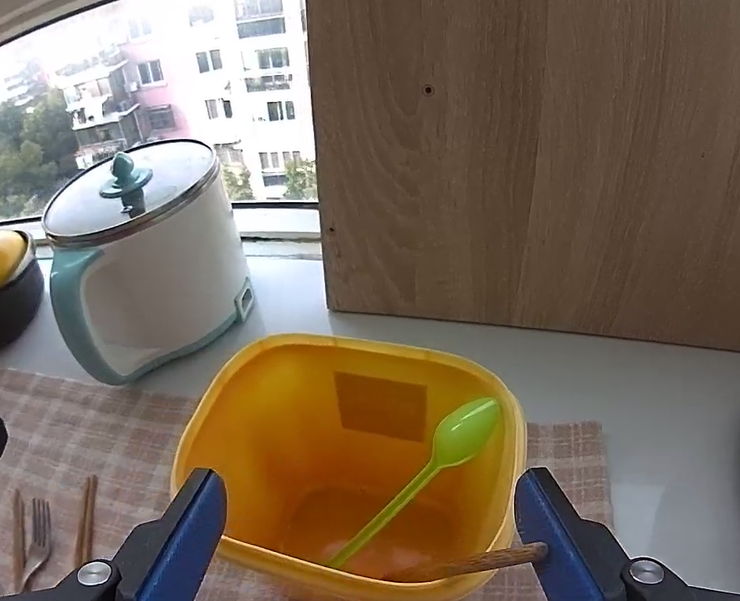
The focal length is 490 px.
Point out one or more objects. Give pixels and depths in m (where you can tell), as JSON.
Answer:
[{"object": "yellow bin", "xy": [254, 421], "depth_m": 0.248}, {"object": "wooden chopstick", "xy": [482, 560]}, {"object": "fork", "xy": [39, 532], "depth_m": 0.287}, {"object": "green plastic spoon", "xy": [444, 453], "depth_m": 0.221}]

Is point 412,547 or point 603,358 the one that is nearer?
point 412,547

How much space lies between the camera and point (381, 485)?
0.995 feet

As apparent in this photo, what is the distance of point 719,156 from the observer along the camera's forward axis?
304 mm

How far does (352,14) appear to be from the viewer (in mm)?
310

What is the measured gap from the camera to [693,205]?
0.331 m

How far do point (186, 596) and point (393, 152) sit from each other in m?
0.339

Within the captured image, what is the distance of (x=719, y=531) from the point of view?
0.862 ft

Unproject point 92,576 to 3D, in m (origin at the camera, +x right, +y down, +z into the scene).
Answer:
(-0.050, 0.048, 0.066)

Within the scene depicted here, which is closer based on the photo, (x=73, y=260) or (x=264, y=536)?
(x=264, y=536)

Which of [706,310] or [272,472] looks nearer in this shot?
[272,472]

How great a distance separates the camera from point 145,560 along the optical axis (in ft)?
0.242

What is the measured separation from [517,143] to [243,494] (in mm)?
303

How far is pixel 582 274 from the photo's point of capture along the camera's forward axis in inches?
15.35

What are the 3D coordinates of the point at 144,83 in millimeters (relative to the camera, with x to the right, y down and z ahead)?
(-254, -253, 473)

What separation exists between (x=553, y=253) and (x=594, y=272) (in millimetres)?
43

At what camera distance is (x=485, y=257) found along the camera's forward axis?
0.400 m

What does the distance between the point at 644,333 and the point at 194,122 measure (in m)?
0.524
